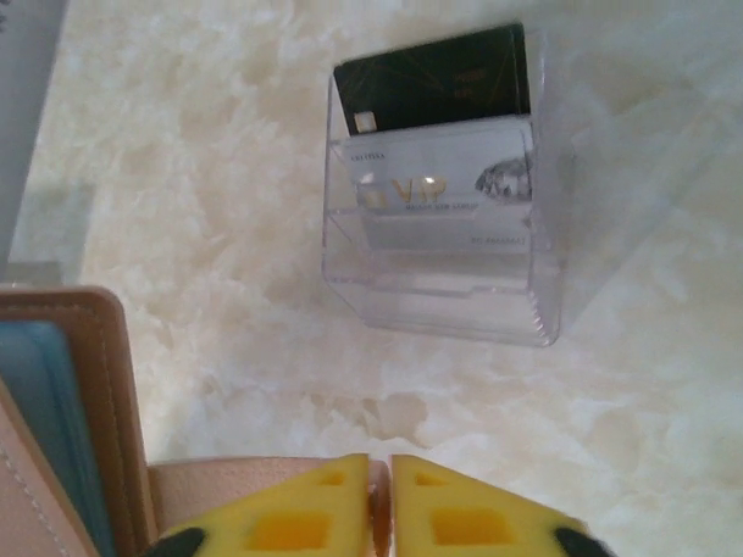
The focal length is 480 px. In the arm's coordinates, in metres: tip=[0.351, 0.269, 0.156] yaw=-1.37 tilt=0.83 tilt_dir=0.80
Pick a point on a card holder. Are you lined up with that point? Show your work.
Card holder: at (40, 542)
Spot straight below the gripper: (550, 431)
Offset right in the picture ≈ -0.040 m
Offset up in the picture ≈ -0.007 m
Picture right, in the arm's axes = (cos(yaw), sin(yaw)) = (cos(-1.37), sin(-1.37)) = (0.199, -0.980)
Picture up, in the arm's axes = (-sin(yaw), cos(yaw)) = (0.980, 0.199)
Move = offset right · picture right + offset up · picture up = -0.040 · (0.199, -0.980) + (-0.007) · (0.980, 0.199) = (-0.015, 0.038) m
New position = tip + move = (0.351, 0.269) + (-0.015, 0.038) = (0.336, 0.307) m
Length of the move = √((-0.015)² + 0.038²) = 0.041 m
Lined up (within 0.02 m)? 0.041 ≥ 0.02, so no
